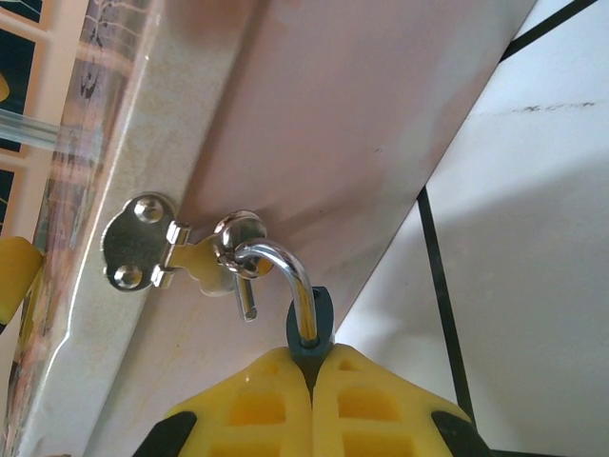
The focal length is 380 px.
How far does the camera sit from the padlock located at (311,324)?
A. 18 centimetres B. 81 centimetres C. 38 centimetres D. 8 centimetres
D
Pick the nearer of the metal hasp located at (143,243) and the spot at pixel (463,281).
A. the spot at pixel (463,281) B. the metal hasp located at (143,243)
B
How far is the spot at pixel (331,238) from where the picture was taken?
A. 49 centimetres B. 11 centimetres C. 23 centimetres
B
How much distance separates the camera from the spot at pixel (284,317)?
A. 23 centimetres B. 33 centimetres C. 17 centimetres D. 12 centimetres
D
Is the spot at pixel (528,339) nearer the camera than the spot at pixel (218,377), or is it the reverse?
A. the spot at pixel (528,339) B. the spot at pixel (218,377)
A
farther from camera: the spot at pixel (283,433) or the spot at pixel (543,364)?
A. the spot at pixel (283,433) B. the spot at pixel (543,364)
B
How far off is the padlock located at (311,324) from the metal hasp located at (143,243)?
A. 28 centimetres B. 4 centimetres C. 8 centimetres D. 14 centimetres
B
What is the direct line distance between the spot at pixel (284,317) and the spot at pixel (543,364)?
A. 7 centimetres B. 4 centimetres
A
